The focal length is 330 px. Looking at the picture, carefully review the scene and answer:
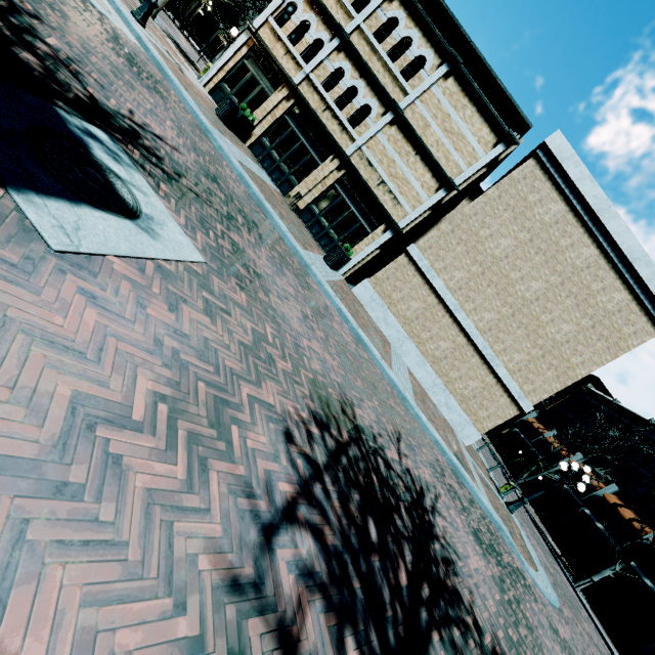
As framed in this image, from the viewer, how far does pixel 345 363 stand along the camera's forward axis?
23.2 ft

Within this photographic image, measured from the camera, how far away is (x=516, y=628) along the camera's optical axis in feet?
19.1

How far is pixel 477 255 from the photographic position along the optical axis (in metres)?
14.5

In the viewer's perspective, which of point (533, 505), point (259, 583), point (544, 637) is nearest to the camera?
point (259, 583)

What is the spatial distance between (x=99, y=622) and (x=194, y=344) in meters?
2.03

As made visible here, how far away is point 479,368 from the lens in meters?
15.3

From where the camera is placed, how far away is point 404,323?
51.0 feet

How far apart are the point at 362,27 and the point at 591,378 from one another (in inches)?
1814

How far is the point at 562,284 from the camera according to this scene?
1412cm

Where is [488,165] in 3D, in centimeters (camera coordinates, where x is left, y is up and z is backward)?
(-696, 701, -1415)

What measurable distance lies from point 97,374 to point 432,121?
52.9ft

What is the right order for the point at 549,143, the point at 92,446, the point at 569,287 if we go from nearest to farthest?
1. the point at 92,446
2. the point at 549,143
3. the point at 569,287

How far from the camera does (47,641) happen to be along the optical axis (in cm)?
122

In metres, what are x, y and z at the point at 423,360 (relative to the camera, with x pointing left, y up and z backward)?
(-4.54, -1.58, -15.54)

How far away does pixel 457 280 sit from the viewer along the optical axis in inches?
584

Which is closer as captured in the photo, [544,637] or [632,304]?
[544,637]

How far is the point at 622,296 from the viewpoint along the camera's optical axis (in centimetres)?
1380

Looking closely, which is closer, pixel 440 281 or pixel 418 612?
pixel 418 612

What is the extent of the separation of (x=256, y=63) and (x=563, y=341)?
736 inches

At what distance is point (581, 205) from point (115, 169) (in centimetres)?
1646

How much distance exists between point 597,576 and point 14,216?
91.3ft

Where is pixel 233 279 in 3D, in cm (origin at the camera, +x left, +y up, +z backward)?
(136, 69, -477)
